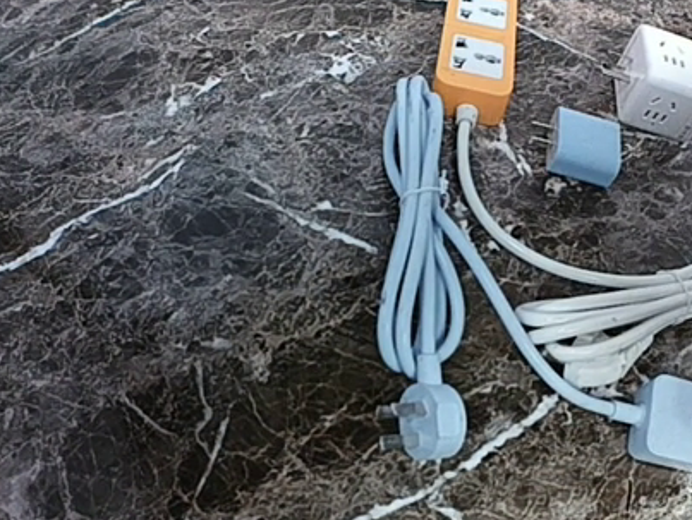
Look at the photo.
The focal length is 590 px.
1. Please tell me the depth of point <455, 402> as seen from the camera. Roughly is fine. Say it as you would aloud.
Ten inches
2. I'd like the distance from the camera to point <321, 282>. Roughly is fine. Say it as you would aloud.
Thirteen inches
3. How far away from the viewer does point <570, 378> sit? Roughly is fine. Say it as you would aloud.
Eleven inches
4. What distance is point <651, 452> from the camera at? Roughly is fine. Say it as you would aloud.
Ten inches
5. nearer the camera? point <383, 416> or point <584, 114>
Point <383, 416>
